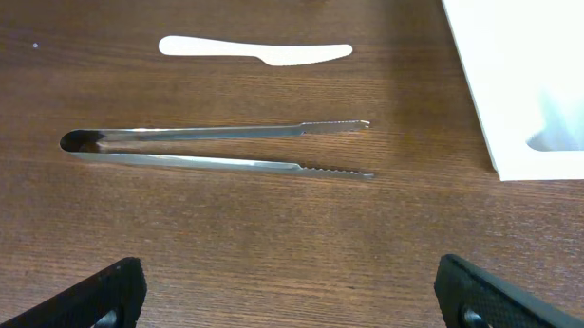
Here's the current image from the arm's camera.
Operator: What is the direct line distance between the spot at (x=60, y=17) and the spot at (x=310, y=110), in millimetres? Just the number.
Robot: 298
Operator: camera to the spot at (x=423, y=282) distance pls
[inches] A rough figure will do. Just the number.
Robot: 7
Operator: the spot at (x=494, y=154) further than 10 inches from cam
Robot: Nope.
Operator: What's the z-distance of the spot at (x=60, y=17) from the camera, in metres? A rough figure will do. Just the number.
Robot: 0.33
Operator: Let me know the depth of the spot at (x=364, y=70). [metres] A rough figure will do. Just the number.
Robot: 0.25
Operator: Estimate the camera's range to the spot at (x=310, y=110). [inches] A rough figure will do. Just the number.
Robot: 9
